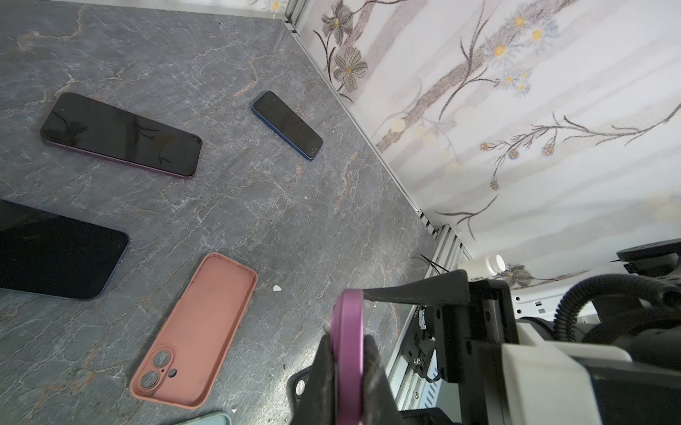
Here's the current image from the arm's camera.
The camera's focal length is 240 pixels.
1. How wide is the salmon-pink phone case at (178,369) from the gripper's point of view? [mm] Roughly is fine.
Around 76 millimeters.
2. How far is the salmon-pink phone case at (178,369) from me, looking through this camera? [mm] Roughly is fine.
Around 258 millimeters.
